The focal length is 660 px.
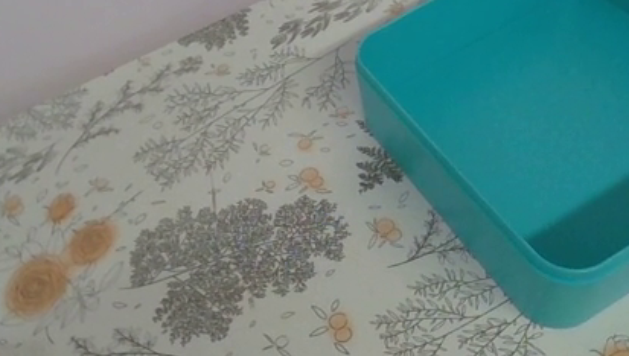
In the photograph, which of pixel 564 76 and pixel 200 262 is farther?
pixel 564 76

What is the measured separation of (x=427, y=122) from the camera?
406mm

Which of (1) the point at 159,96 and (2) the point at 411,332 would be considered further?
(1) the point at 159,96

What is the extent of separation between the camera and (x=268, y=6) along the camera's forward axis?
498 mm

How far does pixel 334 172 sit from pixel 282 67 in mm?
100

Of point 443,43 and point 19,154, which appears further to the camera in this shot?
point 19,154

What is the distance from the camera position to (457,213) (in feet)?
1.12

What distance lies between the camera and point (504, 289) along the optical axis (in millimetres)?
336

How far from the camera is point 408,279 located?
13.95 inches

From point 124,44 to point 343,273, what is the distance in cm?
25.9

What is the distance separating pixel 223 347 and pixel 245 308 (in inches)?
0.97

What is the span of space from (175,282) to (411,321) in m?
0.14

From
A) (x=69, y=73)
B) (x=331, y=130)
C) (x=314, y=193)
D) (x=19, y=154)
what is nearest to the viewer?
(x=314, y=193)

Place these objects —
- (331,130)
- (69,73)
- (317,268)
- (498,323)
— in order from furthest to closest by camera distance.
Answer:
(69,73), (331,130), (317,268), (498,323)

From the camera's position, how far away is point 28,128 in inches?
18.53

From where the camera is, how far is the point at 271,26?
19.10 inches

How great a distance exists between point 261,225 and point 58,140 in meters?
0.17

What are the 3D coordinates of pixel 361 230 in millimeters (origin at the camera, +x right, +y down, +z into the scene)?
(26, 30, 376)

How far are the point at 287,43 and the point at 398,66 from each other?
0.321 feet

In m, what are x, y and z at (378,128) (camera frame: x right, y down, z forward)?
(0.037, -0.029, 0.389)

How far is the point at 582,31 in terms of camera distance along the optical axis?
0.42 metres

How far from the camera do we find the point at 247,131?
433 mm

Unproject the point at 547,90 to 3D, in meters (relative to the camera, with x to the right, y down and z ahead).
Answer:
(0.142, -0.053, 0.404)
